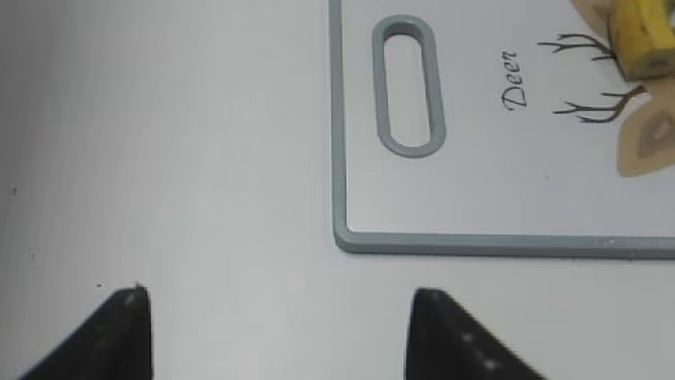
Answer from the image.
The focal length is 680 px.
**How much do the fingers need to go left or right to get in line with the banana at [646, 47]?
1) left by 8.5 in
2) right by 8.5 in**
2

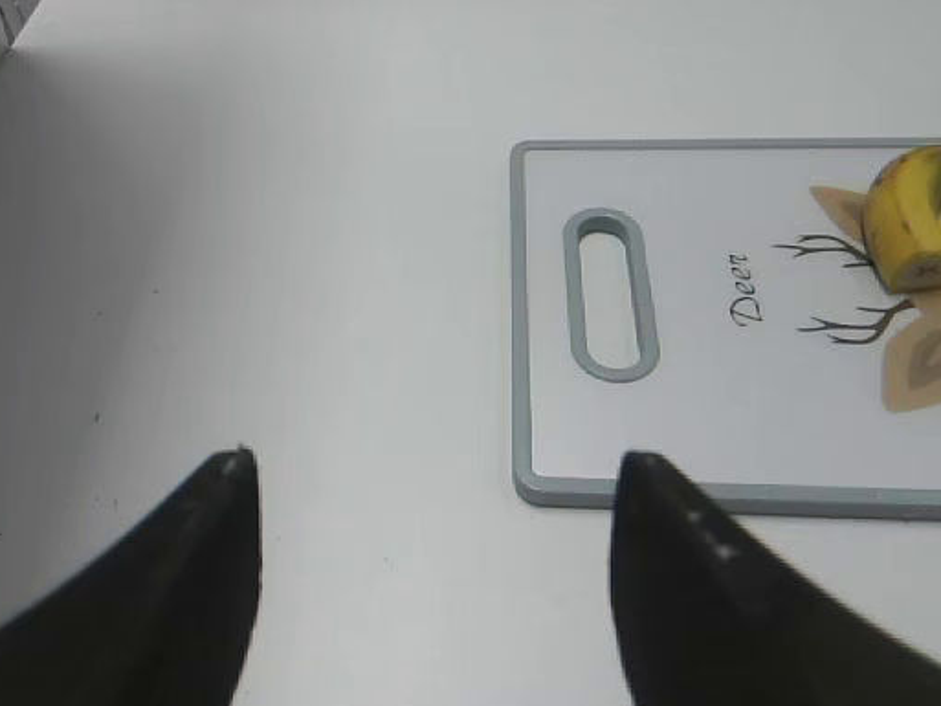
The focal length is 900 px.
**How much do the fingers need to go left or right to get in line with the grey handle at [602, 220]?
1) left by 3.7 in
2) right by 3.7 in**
2

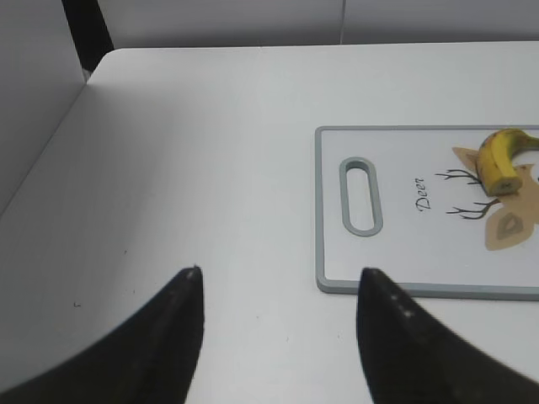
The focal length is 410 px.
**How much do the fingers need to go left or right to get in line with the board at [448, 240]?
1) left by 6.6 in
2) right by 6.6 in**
2

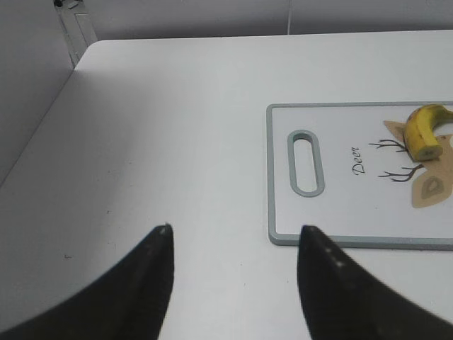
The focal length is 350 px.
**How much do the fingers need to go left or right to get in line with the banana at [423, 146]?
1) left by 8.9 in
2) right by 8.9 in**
2

